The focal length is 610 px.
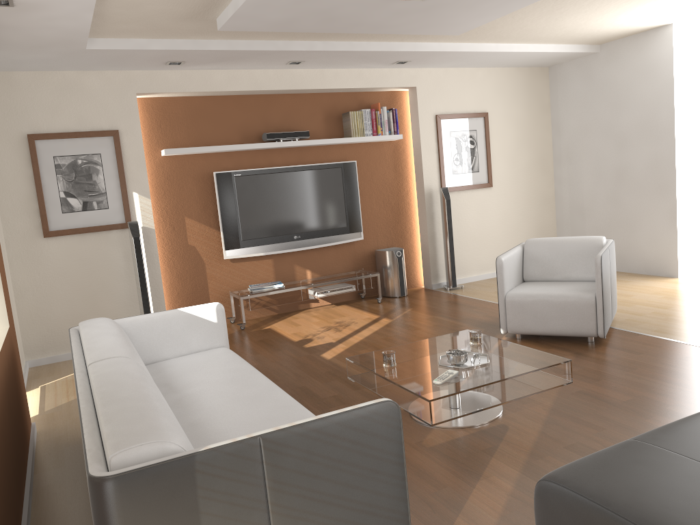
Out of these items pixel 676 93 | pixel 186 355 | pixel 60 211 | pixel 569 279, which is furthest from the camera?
pixel 676 93

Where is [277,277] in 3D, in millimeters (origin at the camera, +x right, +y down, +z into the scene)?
(-780, 157, 6494)

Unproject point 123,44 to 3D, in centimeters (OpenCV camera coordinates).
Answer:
(-175, -168, 468)

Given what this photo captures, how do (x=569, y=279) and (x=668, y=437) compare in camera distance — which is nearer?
(x=668, y=437)

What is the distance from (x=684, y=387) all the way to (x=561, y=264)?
1.67 metres

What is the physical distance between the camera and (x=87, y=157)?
17.6 ft

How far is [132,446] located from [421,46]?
5.10m

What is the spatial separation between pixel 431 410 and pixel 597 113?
544 centimetres

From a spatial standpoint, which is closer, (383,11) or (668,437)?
(668,437)

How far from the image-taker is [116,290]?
5561 millimetres

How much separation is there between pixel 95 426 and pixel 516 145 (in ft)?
21.4

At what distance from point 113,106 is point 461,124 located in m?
3.79

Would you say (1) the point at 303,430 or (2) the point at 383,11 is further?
(2) the point at 383,11

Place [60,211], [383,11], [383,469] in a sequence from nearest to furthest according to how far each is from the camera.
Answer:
[383,469] < [383,11] < [60,211]

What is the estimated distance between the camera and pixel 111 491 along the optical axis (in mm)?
1547

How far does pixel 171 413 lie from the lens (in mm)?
2017

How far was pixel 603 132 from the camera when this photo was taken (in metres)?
6.99

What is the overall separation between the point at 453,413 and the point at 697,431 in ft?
3.55

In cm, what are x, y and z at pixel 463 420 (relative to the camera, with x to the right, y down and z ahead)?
(61, 85, 328)

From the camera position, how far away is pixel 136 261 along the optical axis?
5394 mm

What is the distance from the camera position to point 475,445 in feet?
9.79

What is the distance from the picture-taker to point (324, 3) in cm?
400

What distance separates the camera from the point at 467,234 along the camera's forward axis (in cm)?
724
